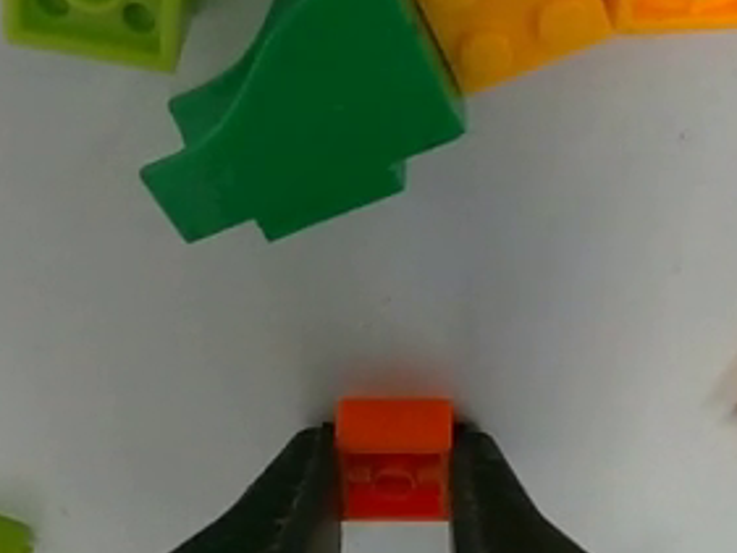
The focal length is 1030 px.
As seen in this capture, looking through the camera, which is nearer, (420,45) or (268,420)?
(420,45)

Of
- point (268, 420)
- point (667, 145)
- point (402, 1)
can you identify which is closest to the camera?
point (402, 1)

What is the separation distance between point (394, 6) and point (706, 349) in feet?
0.223

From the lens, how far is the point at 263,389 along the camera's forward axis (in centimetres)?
14.1

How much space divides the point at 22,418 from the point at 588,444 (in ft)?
0.263

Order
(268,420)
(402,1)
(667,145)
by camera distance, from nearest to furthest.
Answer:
(402,1), (667,145), (268,420)

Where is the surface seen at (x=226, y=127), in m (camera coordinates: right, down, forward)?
(-0.013, -0.014, 0.101)

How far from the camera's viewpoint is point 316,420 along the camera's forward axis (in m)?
0.145

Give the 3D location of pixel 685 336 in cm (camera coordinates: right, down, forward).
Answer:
(4.2, 0.8, 13.2)

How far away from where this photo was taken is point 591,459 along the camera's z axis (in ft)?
0.483

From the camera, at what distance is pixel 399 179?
104 millimetres

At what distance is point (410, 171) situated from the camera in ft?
0.390

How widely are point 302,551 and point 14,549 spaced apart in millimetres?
68

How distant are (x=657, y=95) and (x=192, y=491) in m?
0.089

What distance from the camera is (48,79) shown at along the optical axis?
0.114 metres

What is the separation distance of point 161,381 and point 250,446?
0.017 m

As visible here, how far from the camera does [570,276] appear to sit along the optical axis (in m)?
0.127

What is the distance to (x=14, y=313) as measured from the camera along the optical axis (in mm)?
135

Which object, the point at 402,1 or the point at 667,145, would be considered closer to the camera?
the point at 402,1

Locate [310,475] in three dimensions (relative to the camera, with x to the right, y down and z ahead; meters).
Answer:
(-0.007, 0.024, 0.125)

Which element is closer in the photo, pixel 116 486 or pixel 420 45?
pixel 420 45

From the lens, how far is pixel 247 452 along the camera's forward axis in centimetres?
14.9

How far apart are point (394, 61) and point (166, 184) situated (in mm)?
27
